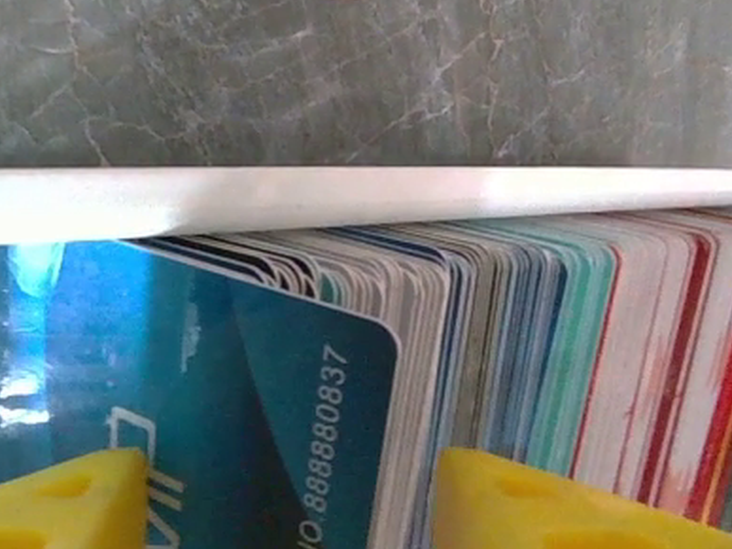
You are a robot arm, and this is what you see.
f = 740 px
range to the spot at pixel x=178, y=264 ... 8.3 centimeters
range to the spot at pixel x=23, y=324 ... 9.3 centimeters
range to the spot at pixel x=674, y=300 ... 14.0 centimeters
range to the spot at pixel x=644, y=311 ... 13.5 centimeters
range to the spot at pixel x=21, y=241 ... 7.5 centimeters
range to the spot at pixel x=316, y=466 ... 8.9 centimeters
